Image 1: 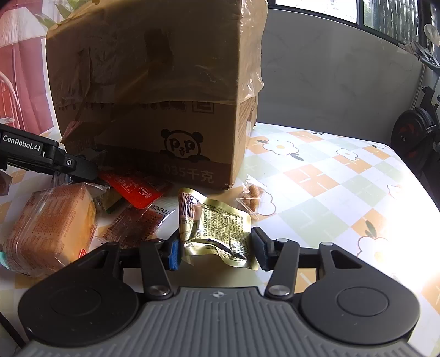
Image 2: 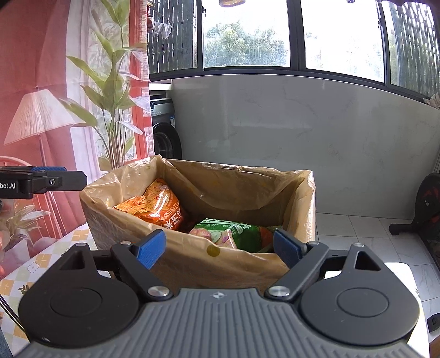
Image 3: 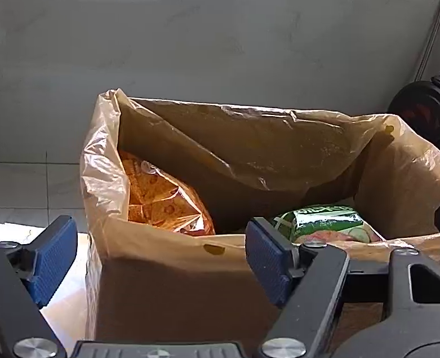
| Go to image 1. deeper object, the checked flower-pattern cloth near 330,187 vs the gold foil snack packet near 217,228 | The checked flower-pattern cloth |
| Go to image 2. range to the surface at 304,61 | 118.9 centimetres |
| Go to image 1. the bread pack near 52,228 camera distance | 11.5 centimetres |
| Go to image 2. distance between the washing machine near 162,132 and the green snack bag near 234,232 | 116.9 centimetres |
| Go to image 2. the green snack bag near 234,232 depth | 25.8 centimetres |
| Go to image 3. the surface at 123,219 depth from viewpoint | 19.1 centimetres |
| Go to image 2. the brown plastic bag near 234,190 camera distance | 34.5 centimetres |
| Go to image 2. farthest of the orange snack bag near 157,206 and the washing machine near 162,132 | The washing machine |
